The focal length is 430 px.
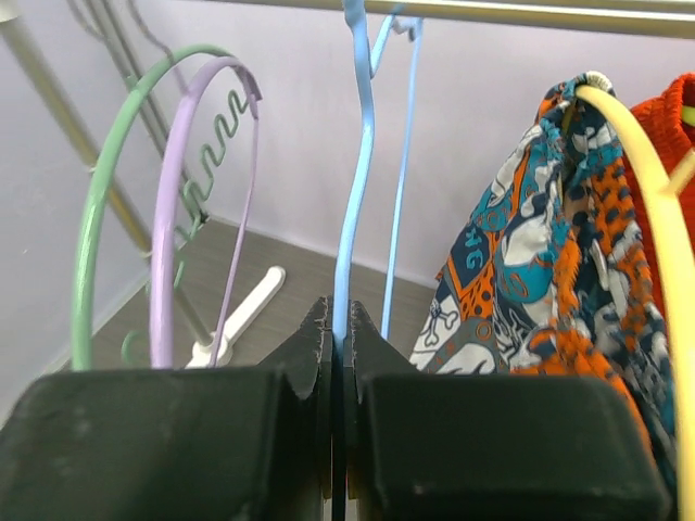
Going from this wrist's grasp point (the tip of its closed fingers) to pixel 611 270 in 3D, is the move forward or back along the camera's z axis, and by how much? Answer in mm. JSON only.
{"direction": "forward", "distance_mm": 82}

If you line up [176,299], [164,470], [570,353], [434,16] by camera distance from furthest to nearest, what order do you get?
[176,299] > [570,353] > [434,16] > [164,470]

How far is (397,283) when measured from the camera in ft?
2.510

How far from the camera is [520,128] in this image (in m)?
0.488

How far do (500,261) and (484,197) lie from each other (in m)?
0.186

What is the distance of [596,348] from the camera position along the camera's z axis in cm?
22.0

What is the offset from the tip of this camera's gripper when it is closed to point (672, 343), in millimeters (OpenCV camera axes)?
(116, 11, -3)

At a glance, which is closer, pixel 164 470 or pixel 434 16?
pixel 164 470

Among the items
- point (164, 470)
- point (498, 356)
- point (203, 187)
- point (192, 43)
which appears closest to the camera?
point (164, 470)

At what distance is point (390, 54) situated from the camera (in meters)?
0.505

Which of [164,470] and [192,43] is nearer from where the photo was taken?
[164,470]

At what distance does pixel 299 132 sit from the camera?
2.151 feet

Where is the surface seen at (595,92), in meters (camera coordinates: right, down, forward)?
(0.153, -0.104, 0.260)

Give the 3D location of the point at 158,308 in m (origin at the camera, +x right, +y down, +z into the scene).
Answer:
(-0.098, 0.025, 0.218)

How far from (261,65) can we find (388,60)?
198 millimetres

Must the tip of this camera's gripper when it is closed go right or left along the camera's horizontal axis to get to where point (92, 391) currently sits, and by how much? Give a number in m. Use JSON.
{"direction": "left", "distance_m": 0.018}

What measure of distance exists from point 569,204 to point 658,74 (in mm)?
225

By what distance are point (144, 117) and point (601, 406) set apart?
0.874 meters

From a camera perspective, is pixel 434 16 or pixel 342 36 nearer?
pixel 434 16

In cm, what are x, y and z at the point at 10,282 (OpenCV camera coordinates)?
(-52.8, 3.5, 65.5)

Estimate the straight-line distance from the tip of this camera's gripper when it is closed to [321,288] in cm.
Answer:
62.5

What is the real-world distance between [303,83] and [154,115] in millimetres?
347

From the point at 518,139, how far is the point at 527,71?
0.078m

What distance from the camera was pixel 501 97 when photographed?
0.478m

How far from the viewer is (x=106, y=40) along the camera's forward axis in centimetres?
65.1

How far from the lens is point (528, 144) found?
1.122 ft

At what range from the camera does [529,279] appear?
29.8 centimetres
